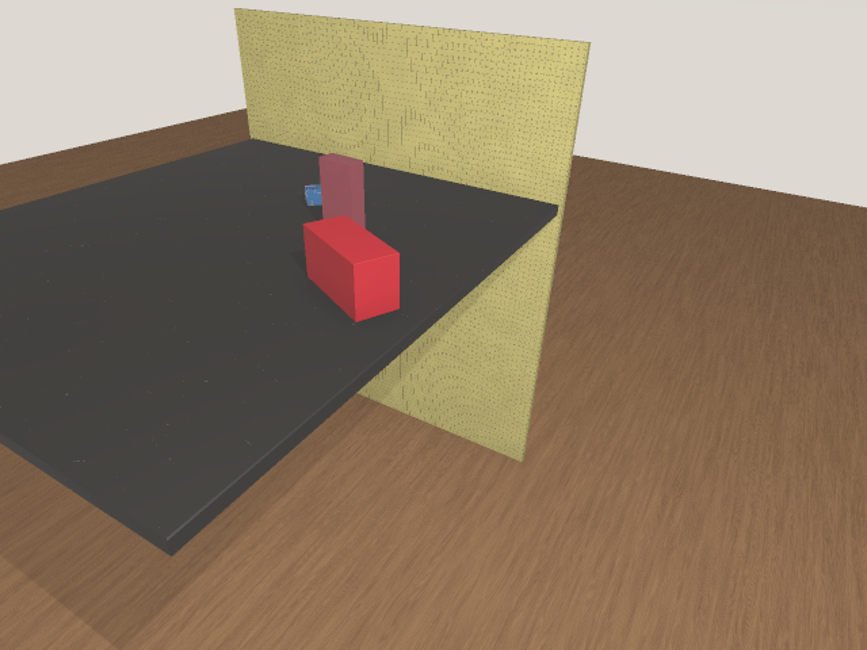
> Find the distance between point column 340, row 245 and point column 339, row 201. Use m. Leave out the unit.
0.298
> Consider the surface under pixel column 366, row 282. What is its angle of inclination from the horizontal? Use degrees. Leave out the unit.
90
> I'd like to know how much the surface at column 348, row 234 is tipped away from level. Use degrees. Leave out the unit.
0
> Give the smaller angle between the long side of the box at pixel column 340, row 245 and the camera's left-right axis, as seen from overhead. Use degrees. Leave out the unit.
55
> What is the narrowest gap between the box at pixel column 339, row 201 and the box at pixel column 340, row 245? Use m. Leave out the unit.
0.131
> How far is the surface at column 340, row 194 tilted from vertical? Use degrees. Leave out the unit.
0
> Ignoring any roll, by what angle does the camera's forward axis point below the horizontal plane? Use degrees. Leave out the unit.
32
